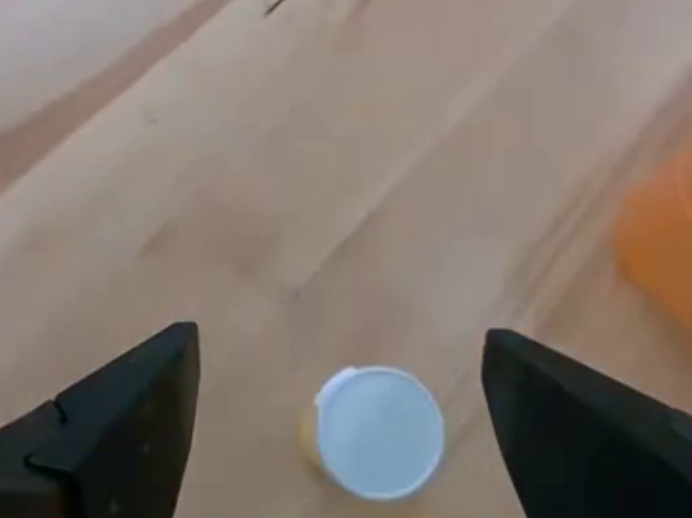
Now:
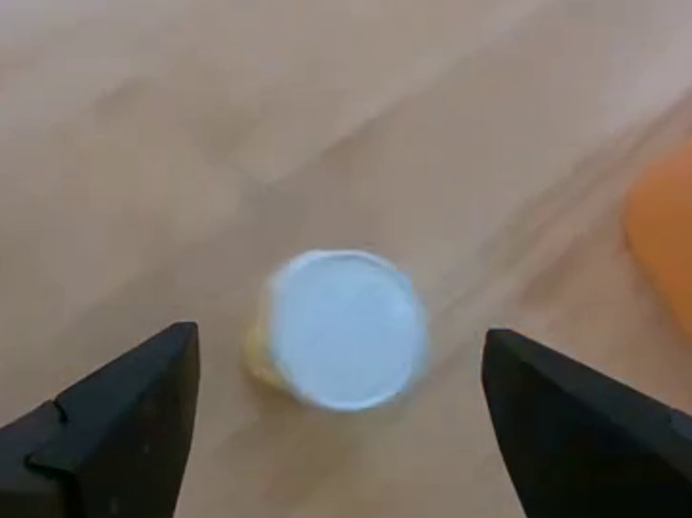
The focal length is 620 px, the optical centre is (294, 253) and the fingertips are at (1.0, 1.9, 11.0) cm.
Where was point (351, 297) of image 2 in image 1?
[378, 404]
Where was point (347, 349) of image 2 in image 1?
[381, 448]
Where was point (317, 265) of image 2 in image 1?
[349, 383]
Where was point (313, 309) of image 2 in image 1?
[350, 419]
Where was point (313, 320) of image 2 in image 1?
[350, 428]
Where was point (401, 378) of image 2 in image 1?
[428, 464]
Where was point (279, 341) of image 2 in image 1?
[326, 452]
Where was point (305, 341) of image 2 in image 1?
[346, 447]
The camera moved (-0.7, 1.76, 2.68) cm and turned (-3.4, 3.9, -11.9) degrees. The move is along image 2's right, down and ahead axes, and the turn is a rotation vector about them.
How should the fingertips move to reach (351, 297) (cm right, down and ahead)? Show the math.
Match in image 1: (378, 404)
Lens distortion: small
With the camera's turn undone = (378, 404) rotated by (3.4, -3.9, 11.9) degrees = (306, 375)
Parallax in y = 375 − 297 = 78 px
Pixels from centre = 375 − 253 = 122 px
Depth = (focal length × move down − pixels from centre × move ahead) ÷ parallax = (620 × 1.76 − 122 × 2.68) ÷ 78 = (1091.2 − 326.96) ÷ 78 = 764.24 ÷ 78 = 9.8 cm
Right of the camera = (x − centre x) × depth ÷ focal length = (351 − 294) × 9.8 ÷ 620 = 0.9 cm
Down from the camera = (y − centre y) × depth ÷ focal length = (297 − 253) × 9.8 ÷ 620 = 0.7 cm
From the fingertips = (right, down, depth) − fingertips = (0.9, 0.7, 9.8) − (1.0, 1.9, 11.0) = (-0.1, -1.2, -1.2) cm
Would closing now pinch that exact spot? maybe
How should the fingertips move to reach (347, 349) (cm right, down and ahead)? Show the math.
Match in image 1: (381, 448)
Lens distortion: small
With the camera's turn undone = (381, 448) rotated by (3.4, -3.9, 11.9) degrees = (300, 417)
Parallax in y = 417 − 349 = 68 px
Pixels from centre = 417 − 253 = 164 px
Depth = (focal length × move down − pixels from centre × move ahead) ÷ parallax = (620 × 1.76 − 164 × 2.68) ÷ 68 = (1091.2 − 439.52) ÷ 68 = 651.68 ÷ 68 = 9.6 cm
Right of the camera = (x − centre x) × depth ÷ focal length = (347 − 294) × 9.6 ÷ 620 = 0.8 cm
Down from the camera = (y − centre y) × depth ÷ focal length = (349 − 253) × 9.6 ÷ 620 = 1.5 cm
From the fingertips = (right, down, depth) − fingertips = (0.8, 1.5, 9.6) − (1.0, 1.9, 11.0) = (-0.2, -0.4, -1.4) cm
Would closing now pinch that exact spot? yes
